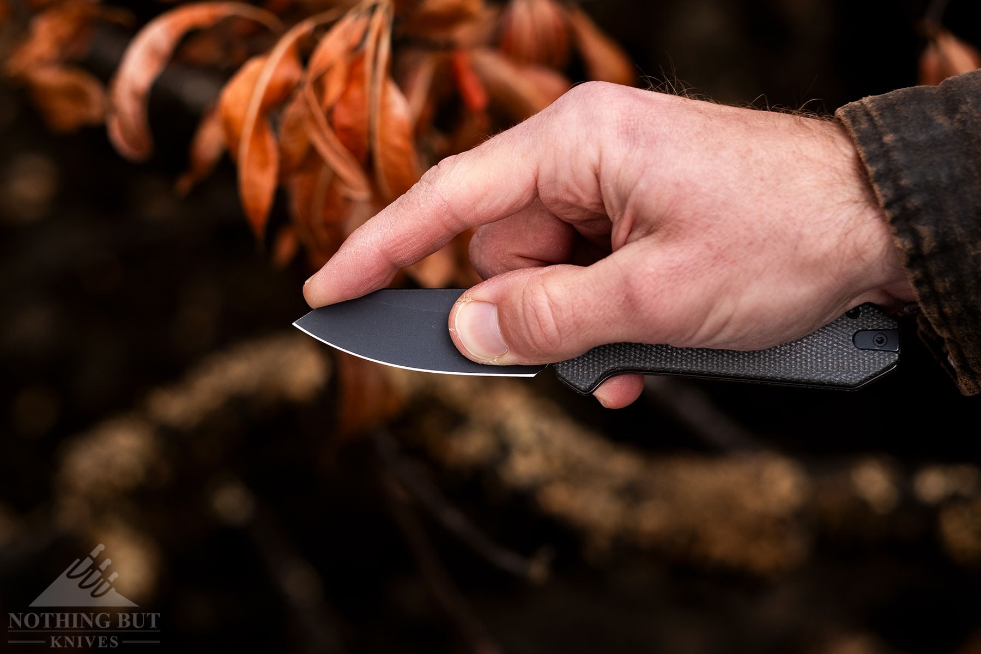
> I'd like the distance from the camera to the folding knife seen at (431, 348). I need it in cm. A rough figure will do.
25
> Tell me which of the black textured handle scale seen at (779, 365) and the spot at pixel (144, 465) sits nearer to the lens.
black textured handle scale seen at (779, 365)
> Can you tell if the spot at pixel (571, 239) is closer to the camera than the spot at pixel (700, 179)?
no
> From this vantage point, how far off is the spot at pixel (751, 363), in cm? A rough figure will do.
25
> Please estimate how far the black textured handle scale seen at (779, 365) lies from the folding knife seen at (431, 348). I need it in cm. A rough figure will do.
10
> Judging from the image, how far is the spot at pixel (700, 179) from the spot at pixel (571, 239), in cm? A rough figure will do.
6
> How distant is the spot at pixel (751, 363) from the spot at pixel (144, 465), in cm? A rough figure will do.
26
